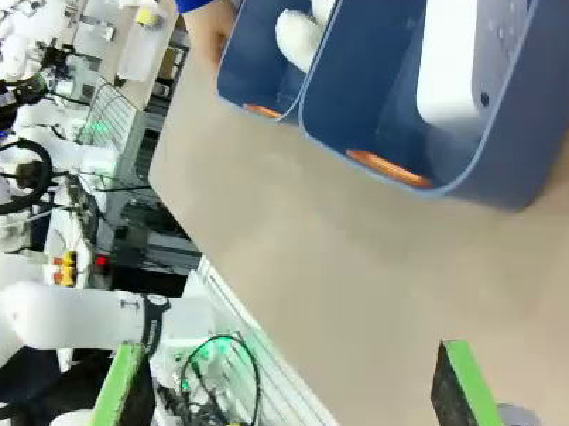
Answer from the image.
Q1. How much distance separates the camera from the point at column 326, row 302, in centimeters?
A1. about 49.6 cm

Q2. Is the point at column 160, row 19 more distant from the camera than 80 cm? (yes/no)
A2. yes

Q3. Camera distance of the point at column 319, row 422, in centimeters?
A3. about 68.4 cm

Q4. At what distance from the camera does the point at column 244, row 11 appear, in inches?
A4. about 22.6 in

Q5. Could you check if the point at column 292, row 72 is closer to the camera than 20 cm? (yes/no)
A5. no

